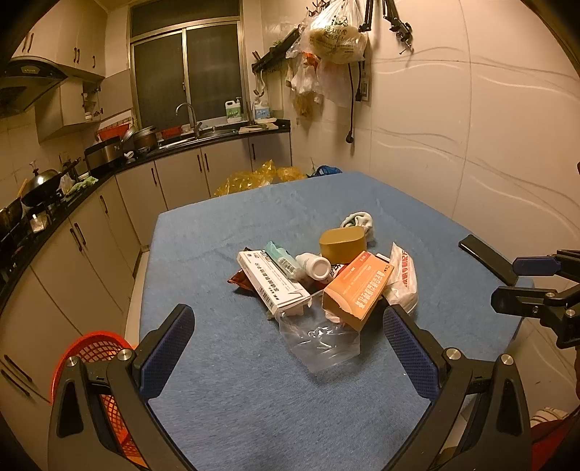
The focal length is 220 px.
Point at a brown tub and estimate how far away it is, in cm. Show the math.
Pixel: (343, 245)
Edge pixels: (319, 248), (366, 241)
Size in pixels = √((366 - 319)² + (248 - 241)²) = 48 px
Real size ≈ 6.6 cm
Distance = focal length × real size / size in pixels = 220 × 6.6 / 48 = 30.2 cm
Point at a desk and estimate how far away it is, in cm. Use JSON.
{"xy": [225, 406], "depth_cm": 17.7}
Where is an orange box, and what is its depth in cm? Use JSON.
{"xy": [357, 290], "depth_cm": 20.9}
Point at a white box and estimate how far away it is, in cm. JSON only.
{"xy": [272, 284], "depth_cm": 27.9}
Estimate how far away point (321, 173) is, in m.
1.24
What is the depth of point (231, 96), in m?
1.80
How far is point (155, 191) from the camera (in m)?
1.45
